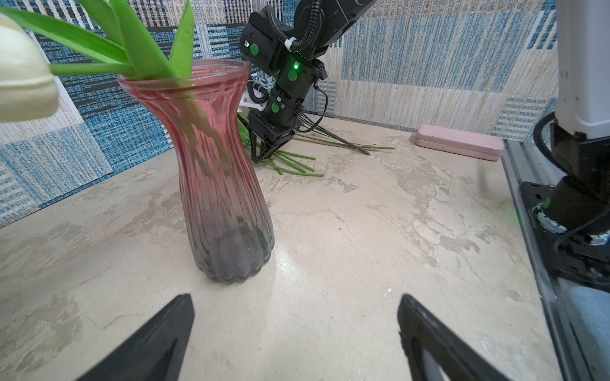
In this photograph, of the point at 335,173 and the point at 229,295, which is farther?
the point at 335,173

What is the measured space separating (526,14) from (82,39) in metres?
0.706

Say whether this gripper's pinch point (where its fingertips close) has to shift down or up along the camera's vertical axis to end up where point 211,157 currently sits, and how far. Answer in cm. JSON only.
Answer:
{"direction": "up", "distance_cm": 7.3}

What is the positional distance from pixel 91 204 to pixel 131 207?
80 millimetres

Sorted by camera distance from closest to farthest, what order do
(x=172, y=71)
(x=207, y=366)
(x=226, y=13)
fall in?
(x=172, y=71), (x=207, y=366), (x=226, y=13)

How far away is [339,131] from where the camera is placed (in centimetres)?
62.1

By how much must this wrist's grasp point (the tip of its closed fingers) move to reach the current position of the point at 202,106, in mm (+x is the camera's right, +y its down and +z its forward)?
(-65, -104, 63)

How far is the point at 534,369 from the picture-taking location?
191 millimetres

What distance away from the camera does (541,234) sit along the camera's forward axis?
0.299 metres

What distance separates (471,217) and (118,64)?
45.1 centimetres

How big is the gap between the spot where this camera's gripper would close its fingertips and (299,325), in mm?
157

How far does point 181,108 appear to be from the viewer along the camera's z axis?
15.1 centimetres

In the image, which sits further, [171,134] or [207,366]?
[207,366]

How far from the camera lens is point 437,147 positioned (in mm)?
506

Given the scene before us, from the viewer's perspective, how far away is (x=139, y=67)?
124 mm

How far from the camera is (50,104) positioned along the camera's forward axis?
89 mm

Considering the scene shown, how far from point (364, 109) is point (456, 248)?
508 mm

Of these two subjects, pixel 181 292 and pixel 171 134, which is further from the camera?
pixel 181 292

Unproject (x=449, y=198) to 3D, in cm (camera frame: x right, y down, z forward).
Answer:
(27.3, 2.4, 37.3)

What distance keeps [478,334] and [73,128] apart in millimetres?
711

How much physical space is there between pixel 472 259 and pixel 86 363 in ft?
1.460

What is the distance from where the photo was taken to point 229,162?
199mm

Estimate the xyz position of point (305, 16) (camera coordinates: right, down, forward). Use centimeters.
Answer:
(1.7, -20.5, 27.8)

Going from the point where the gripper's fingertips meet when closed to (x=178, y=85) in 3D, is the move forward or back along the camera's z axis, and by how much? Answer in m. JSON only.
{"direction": "forward", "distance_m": 0.045}

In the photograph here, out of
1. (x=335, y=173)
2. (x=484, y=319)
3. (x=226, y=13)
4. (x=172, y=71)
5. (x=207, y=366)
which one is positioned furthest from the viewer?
(x=226, y=13)

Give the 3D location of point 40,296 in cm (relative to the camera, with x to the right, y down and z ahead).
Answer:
(-30.9, 12.9, 26.0)

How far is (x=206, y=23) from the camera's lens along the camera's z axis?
1.962 ft
